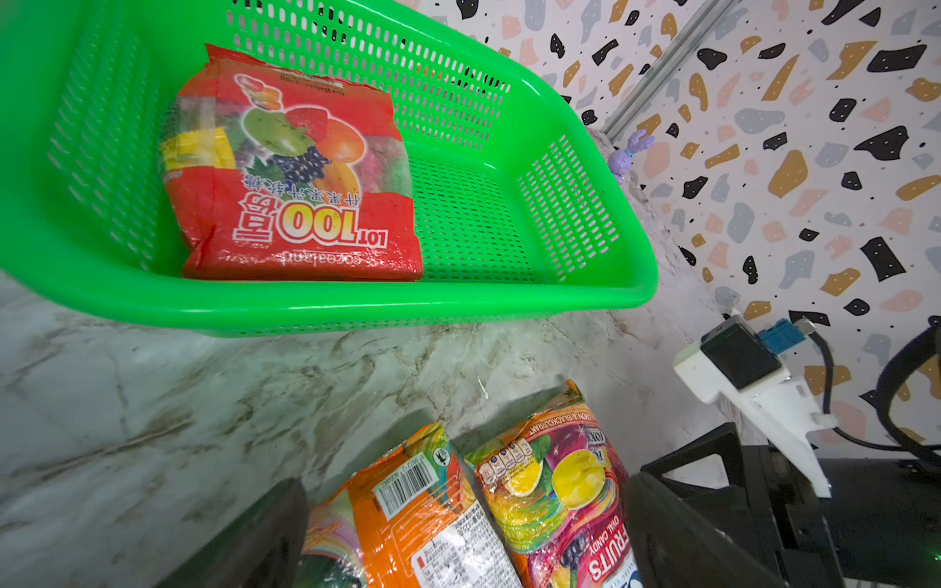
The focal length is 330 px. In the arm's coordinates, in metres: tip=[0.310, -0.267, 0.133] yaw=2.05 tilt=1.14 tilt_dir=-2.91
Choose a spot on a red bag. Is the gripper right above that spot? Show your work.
Red bag: pixel (289, 180)
Spot straight below the gripper: (375, 518)
Offset right in the image ≈ -0.084 m
Offset up in the image ≈ 0.151 m
Image right, in the arm's axes = (cos(yaw), sin(yaw)) = (cos(2.05), sin(2.05)) = (-0.461, 0.887)
Image up, in the arm's axes = (-sin(yaw), cos(yaw)) = (-0.887, -0.461)
Move = offset right × image right + offset up × image up = -0.084 × (-0.461, 0.887) + 0.151 × (-0.887, -0.461) = (-0.095, -0.144) m
Target = tip + move = (0.310, -0.267) + (-0.095, -0.144) = (0.215, -0.411) m
Length of the move = √((-0.095)² + (-0.144)²) = 0.173 m
Lined up (within 0.02 m)? 0.173 ≥ 0.02, so no
